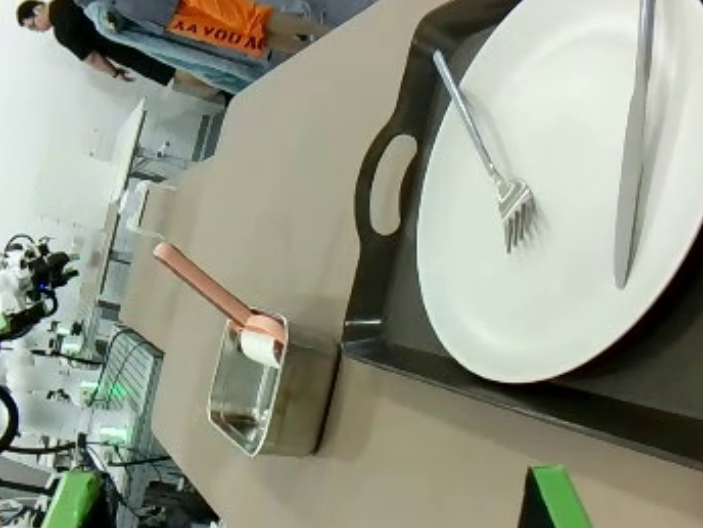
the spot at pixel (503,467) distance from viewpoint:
42cm
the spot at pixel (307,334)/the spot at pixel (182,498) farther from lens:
the spot at pixel (182,498)
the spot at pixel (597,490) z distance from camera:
35cm
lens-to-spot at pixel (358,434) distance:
58cm
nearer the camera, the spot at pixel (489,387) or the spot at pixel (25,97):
the spot at pixel (489,387)
